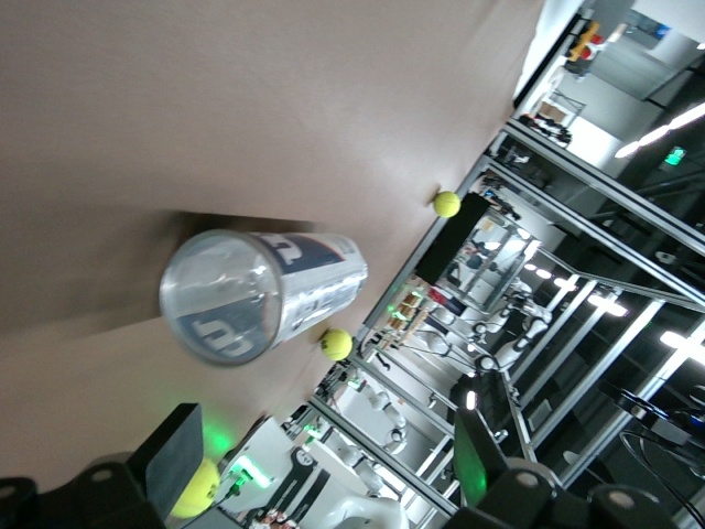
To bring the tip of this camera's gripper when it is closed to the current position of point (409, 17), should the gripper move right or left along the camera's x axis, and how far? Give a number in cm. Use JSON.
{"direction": "right", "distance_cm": 4.9}

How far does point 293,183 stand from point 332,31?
0.361 feet

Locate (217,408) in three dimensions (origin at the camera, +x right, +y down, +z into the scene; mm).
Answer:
(-171, 172, 526)

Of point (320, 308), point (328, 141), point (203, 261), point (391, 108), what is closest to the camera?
point (203, 261)

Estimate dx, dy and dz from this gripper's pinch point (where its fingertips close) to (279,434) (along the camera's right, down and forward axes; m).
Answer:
(-0.150, 0.284, 0.726)

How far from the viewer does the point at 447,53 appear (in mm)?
437

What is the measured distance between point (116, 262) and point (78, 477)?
11.6cm

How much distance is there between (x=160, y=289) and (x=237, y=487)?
2.389 ft

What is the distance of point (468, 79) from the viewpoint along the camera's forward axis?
23.33 inches

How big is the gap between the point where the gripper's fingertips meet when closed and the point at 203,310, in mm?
119

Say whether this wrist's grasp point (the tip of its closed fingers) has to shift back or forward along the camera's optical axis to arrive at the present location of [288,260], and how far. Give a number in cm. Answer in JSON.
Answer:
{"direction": "forward", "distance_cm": 8.0}

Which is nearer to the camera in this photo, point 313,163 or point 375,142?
point 313,163

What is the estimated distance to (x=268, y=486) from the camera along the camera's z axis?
826 millimetres

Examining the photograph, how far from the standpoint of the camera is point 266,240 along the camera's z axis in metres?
0.244

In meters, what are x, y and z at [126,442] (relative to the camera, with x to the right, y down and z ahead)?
(-0.184, 0.139, 0.339)

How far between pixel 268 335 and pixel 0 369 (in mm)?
117

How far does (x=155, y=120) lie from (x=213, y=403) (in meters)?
0.403

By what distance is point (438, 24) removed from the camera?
14.35 inches

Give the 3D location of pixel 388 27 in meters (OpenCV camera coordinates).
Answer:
(0.022, -0.164, 0.287)

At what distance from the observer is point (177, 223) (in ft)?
0.723

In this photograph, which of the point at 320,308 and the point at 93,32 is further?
the point at 320,308

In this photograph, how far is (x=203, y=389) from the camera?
1.411ft

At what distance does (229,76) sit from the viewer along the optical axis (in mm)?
186

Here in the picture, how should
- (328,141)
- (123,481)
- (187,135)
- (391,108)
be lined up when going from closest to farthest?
1. (123,481)
2. (187,135)
3. (328,141)
4. (391,108)

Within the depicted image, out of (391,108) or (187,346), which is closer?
(187,346)

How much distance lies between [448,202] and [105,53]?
997 millimetres

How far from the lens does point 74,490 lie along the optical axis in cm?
10.0
